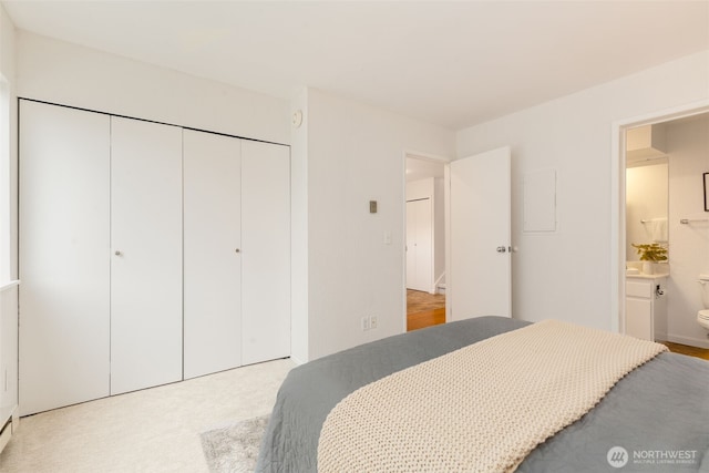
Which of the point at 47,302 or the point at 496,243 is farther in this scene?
the point at 496,243

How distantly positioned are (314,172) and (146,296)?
158 centimetres

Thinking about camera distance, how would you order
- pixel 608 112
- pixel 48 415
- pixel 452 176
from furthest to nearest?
pixel 452 176 → pixel 608 112 → pixel 48 415

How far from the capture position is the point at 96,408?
2.04m

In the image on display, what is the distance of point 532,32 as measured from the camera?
1.96 m

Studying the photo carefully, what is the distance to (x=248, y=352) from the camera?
2.73 m

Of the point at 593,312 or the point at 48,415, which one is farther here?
the point at 593,312

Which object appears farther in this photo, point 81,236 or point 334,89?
point 334,89

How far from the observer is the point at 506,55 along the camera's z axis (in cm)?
221

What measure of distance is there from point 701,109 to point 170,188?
3.85m

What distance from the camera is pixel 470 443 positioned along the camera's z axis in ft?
2.33

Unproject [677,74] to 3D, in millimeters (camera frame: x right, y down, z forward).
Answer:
(2322, -1163, 2260)

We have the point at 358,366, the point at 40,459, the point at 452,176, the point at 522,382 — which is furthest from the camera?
the point at 452,176

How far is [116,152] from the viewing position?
2.21 metres

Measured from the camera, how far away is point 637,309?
3082 mm

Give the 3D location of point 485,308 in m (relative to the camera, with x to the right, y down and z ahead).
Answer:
(1.35, 0.74, 3.22)

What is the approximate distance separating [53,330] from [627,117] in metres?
4.39

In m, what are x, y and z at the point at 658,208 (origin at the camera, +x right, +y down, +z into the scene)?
(3.31, -0.30, 3.42)

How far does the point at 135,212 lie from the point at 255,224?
2.85 ft

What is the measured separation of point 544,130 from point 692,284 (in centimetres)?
216

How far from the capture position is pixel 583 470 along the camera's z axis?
2.19 feet

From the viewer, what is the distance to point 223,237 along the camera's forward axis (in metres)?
2.62

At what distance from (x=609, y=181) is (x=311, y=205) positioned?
2.46 metres
